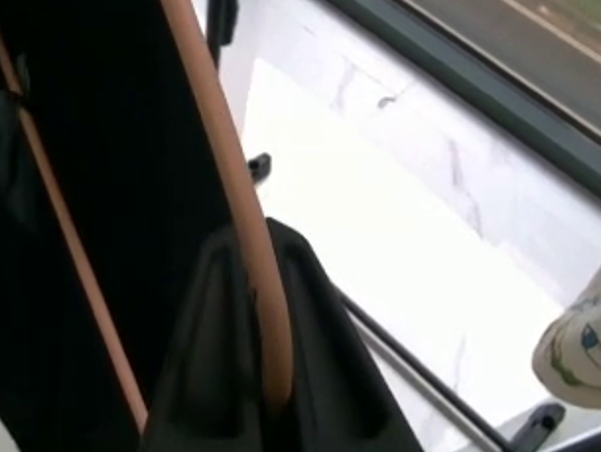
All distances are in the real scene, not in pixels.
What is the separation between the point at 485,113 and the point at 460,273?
393 mm

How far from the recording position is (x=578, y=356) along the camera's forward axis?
1.891 ft

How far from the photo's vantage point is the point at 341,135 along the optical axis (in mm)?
1354

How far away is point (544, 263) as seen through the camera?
4.139 feet

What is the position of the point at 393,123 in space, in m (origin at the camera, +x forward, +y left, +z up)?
(1.387, -0.187, 0.213)

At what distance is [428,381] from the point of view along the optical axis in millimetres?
1100

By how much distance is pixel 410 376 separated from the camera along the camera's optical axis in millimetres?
1106

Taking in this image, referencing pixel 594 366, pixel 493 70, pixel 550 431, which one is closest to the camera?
pixel 594 366

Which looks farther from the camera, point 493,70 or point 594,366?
point 493,70

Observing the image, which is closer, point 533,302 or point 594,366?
point 594,366

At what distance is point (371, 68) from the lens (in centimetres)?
146.0

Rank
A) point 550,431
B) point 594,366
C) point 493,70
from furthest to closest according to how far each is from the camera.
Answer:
point 493,70 → point 550,431 → point 594,366

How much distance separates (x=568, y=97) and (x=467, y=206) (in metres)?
0.323

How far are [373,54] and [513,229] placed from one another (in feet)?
1.626

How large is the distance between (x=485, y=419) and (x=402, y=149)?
55.1 cm

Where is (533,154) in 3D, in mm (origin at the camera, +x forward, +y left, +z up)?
(1392, -464, 143)

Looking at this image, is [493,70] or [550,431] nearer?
[550,431]

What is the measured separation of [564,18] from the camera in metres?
1.332

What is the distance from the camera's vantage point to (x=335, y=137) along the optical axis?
4.426 ft

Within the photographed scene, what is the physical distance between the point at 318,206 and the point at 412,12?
1.774 ft

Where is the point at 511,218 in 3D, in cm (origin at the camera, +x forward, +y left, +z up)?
(130.4, -39.7, 1.4)

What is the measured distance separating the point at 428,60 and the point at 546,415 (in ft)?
2.514

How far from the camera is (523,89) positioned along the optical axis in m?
1.428
